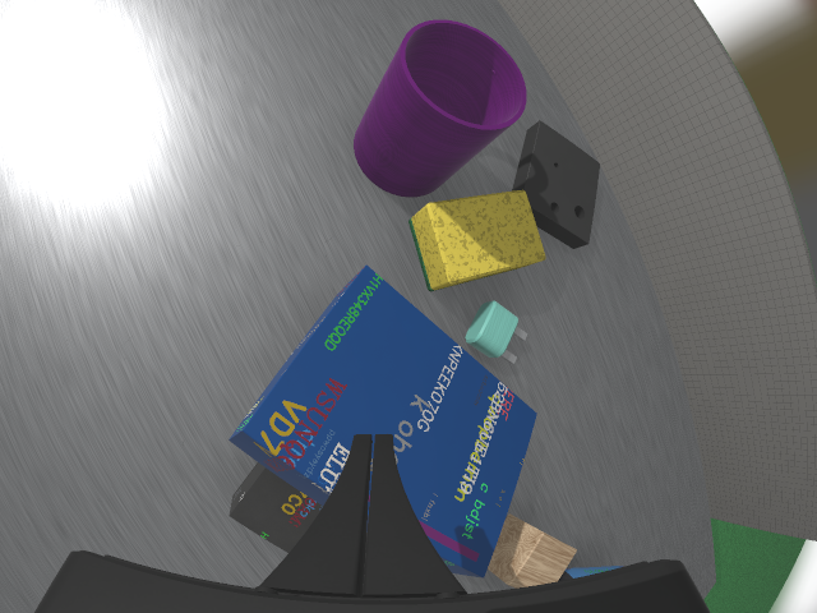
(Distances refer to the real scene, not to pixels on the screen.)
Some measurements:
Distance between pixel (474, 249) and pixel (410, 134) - 0.095 m
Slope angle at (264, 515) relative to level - 0°
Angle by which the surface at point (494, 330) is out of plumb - 90°
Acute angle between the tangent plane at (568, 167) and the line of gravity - 90°
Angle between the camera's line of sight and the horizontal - 69°
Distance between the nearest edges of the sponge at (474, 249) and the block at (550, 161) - 0.006 m
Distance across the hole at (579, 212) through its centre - 0.014 m
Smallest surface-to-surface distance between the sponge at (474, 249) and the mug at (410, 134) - 0.017 m
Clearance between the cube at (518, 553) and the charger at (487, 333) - 0.135 m
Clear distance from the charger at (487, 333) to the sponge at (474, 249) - 0.020 m
